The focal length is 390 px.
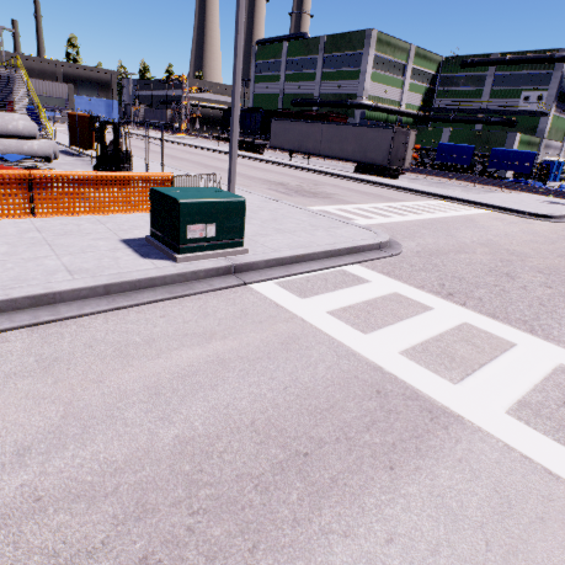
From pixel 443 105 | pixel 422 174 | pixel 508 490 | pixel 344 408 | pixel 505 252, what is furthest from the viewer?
pixel 443 105

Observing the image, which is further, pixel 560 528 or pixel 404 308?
pixel 404 308

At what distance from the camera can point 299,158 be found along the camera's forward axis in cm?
4303

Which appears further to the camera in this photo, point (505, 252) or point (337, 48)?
point (337, 48)

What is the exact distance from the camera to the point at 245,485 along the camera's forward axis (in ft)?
10.4

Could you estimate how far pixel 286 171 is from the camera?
27.4 m

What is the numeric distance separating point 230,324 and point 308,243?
3972 millimetres

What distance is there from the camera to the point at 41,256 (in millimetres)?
6702

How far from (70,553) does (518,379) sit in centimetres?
488

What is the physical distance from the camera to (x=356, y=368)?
4.83m

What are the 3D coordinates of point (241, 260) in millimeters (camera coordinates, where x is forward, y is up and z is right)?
(7379, 430, -741)

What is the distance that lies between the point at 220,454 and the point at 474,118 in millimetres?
58088

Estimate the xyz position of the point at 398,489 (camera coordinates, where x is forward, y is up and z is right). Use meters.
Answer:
(3.24, -1.67, 0.94)

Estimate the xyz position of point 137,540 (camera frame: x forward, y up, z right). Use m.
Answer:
(2.72, -1.69, -0.94)

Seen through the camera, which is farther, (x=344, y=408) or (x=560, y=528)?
(x=344, y=408)

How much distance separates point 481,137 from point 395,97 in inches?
513

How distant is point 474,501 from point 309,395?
1743 millimetres

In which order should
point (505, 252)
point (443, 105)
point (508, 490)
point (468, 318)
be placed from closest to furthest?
point (508, 490)
point (468, 318)
point (505, 252)
point (443, 105)

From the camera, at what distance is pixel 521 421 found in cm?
414

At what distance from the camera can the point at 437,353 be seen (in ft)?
17.5

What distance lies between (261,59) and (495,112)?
36.1m

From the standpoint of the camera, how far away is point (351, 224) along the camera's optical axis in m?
11.4

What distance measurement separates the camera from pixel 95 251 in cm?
717
